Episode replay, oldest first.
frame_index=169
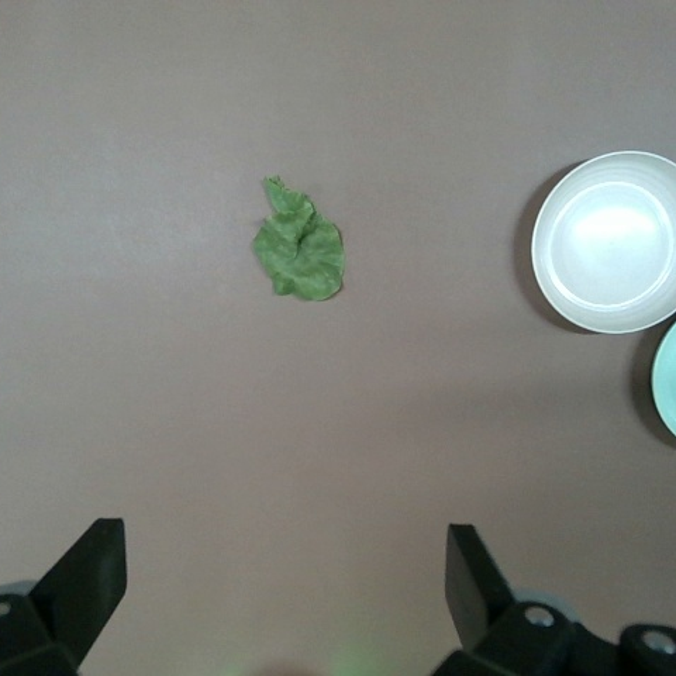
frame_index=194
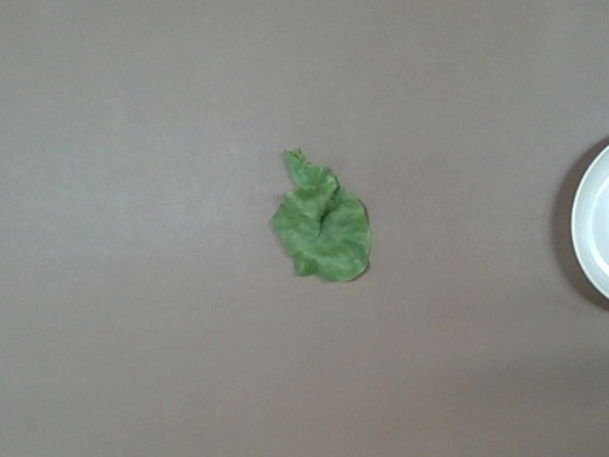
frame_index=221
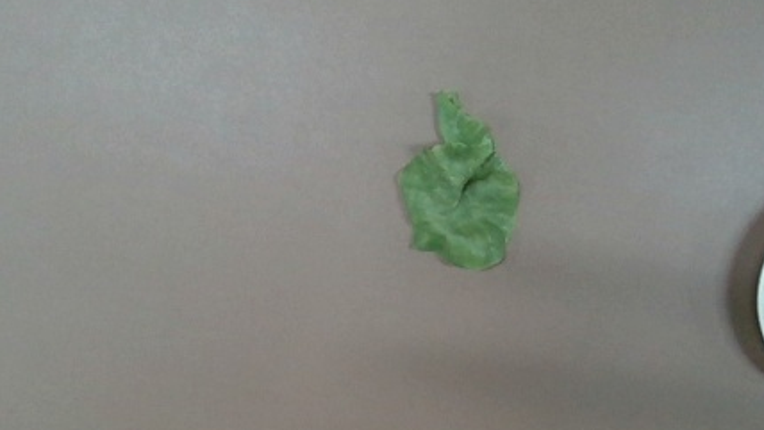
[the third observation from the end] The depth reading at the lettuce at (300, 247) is 619 millimeters.
